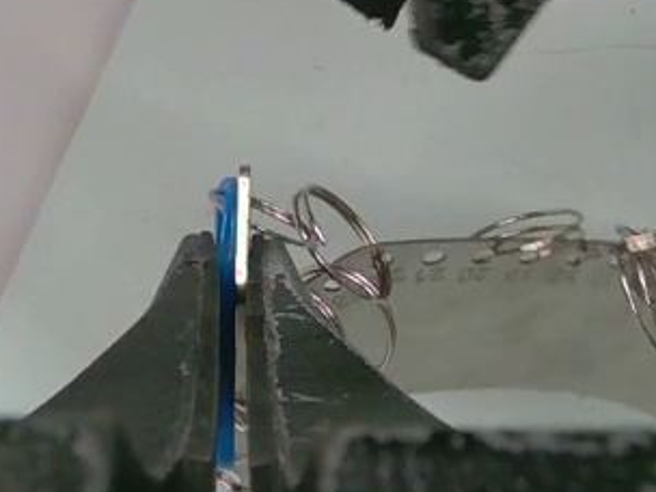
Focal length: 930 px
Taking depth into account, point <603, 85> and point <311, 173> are 7 inches apart.
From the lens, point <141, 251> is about 24 inches away.
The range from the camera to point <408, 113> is 20 inches.
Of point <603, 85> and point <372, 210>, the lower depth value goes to point <603, 85>.
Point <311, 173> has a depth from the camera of 21 inches.
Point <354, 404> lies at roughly 3 inches from the camera.
